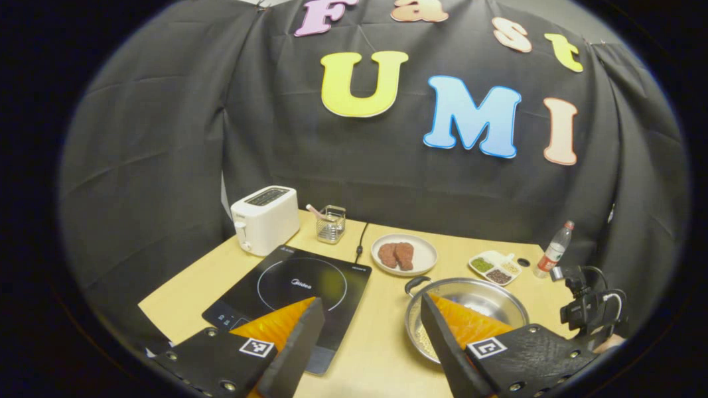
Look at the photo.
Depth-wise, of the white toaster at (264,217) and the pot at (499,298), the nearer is the pot.
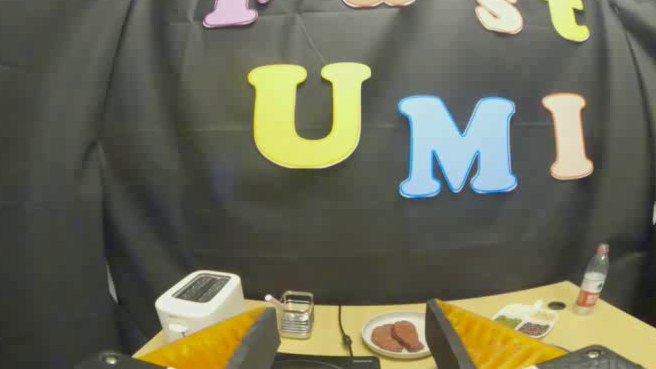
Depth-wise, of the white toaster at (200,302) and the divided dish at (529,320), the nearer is the white toaster.
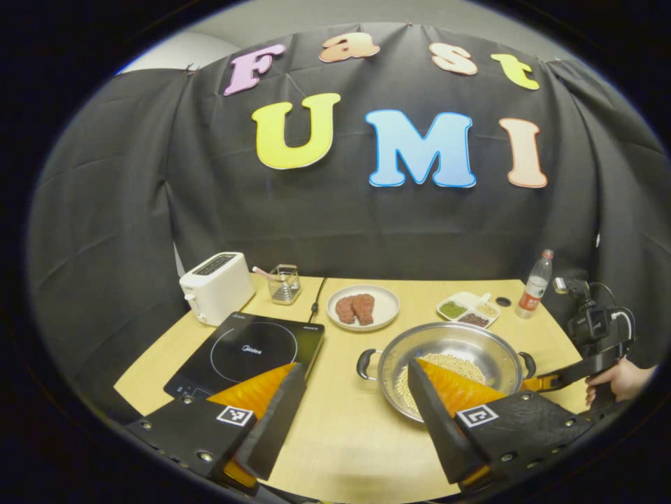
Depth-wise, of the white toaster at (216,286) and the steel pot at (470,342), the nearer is the steel pot.
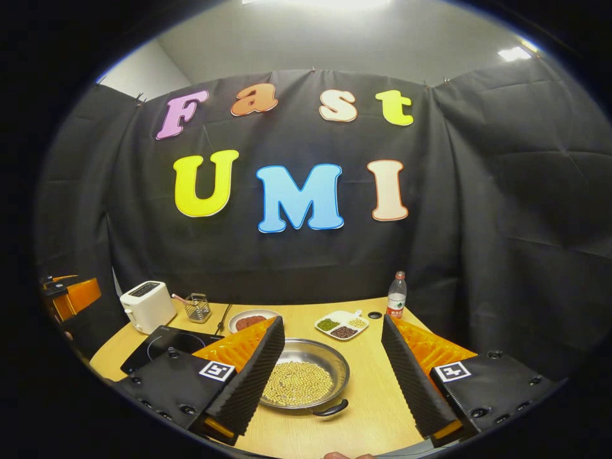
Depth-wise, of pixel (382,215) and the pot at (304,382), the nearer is the pot at (304,382).
